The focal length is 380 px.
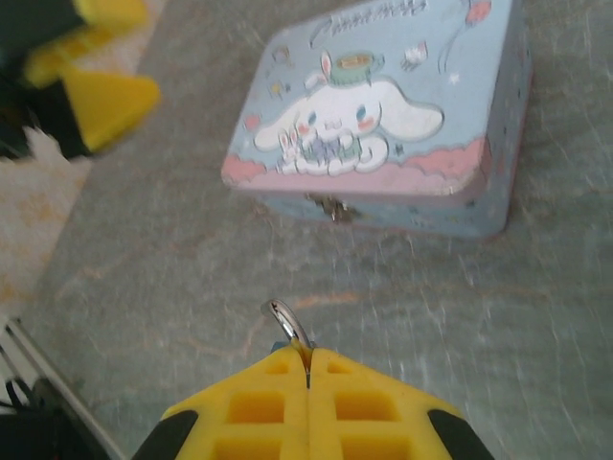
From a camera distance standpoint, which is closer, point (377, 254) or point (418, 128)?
point (418, 128)

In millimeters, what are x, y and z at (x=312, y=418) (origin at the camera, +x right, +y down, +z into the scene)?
(0, 32, 62)

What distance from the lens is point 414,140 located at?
177mm

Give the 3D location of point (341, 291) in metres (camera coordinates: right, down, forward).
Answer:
(0.022, 0.045, 0.261)

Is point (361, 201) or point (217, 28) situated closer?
point (361, 201)

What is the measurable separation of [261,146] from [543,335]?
193 millimetres

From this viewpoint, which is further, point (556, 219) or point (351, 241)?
point (351, 241)

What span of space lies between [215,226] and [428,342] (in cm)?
23.4

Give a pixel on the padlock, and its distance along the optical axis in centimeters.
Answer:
(289, 325), 10.3 centimeters

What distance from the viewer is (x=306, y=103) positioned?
9.21 inches

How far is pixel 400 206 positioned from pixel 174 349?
260 mm

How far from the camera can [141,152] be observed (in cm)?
53.4

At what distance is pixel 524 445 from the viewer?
17.4 centimetres

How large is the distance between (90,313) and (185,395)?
0.224m

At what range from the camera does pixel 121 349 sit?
396mm

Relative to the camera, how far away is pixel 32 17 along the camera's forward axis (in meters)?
0.143

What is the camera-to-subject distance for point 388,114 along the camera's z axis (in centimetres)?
19.2

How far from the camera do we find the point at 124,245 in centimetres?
46.9
